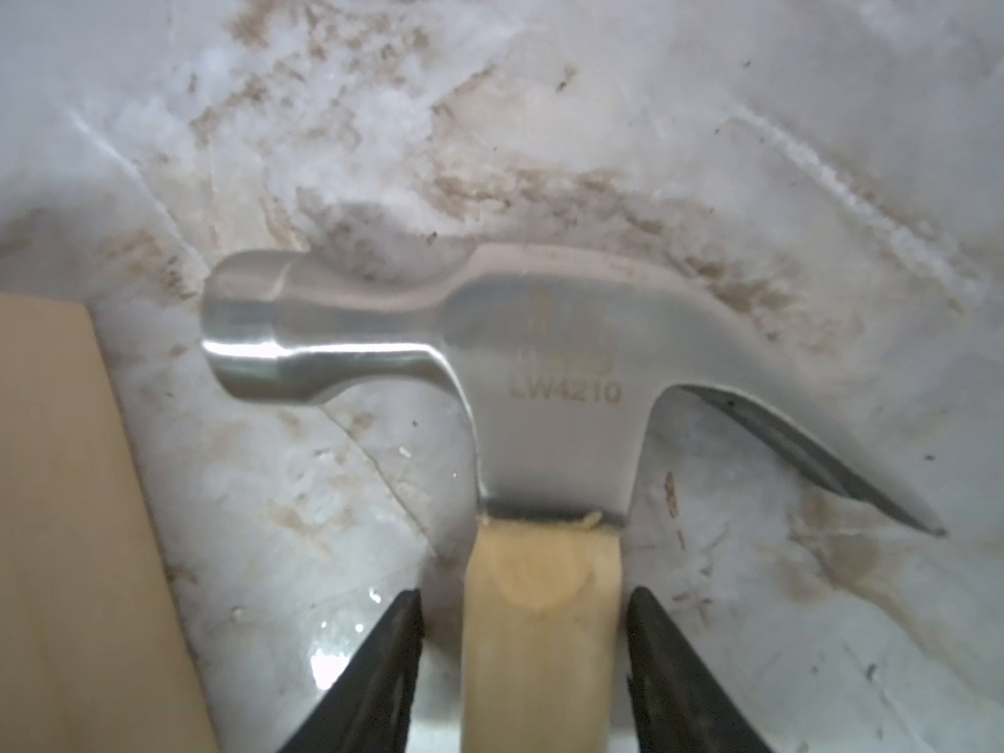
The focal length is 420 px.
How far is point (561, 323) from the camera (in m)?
0.07
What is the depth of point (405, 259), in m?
0.10
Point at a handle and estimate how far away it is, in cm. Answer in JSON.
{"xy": [544, 573], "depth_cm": 7.2}
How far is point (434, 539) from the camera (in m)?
0.10
